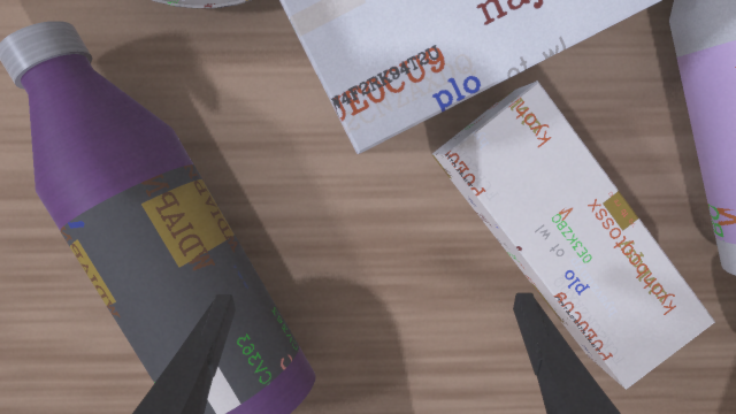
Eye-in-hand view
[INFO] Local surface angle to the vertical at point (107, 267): 70 deg
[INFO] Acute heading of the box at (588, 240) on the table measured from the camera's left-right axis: 51 deg
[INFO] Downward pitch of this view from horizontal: 84 deg
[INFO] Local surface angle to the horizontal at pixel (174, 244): 32 deg
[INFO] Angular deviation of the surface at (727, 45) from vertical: 34 deg
